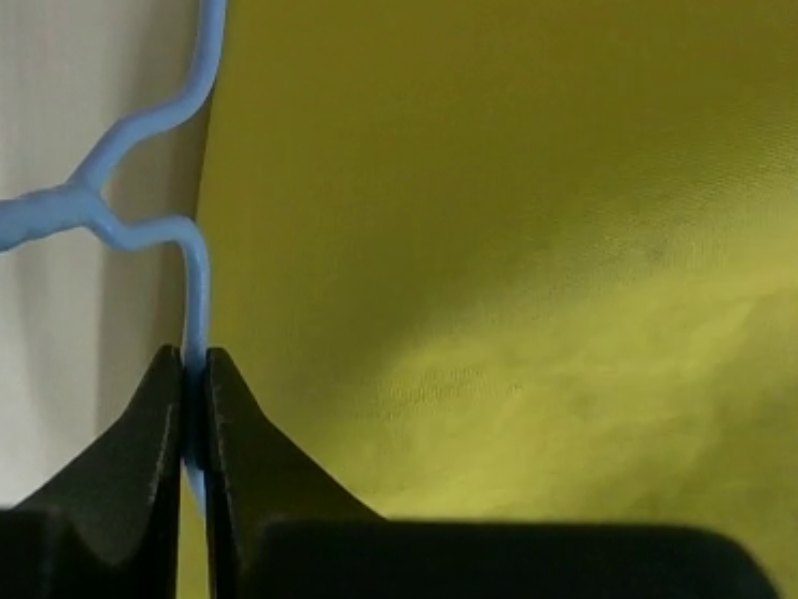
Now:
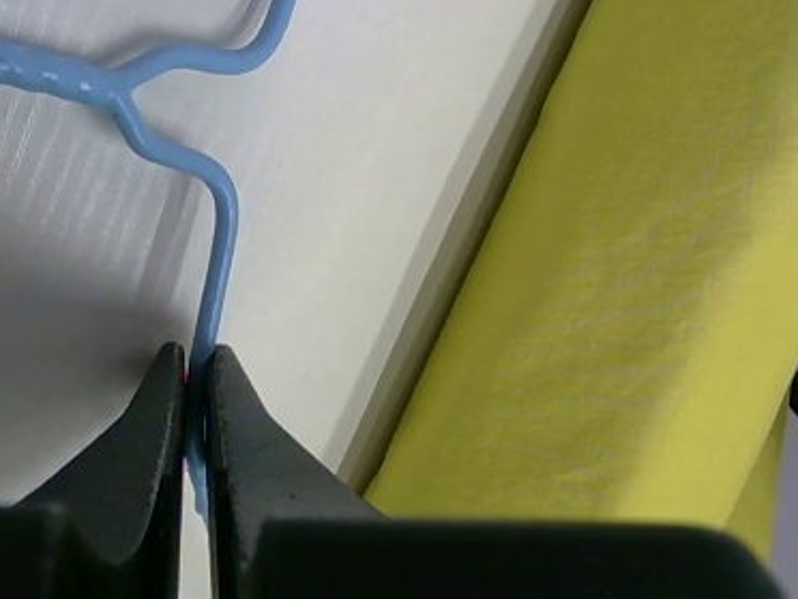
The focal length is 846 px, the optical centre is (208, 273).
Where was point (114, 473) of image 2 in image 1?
on the gripper
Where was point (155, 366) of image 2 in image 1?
on the gripper
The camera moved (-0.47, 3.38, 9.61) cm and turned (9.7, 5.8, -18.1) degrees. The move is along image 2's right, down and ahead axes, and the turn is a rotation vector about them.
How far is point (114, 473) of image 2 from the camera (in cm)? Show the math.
In image 1: it moves with the camera, so can't triangulate
Estimated depth ≈ 9.2 cm
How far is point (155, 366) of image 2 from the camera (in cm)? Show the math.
In image 1: it moves with the camera, so can't triangulate
Estimated depth ≈ 13.5 cm
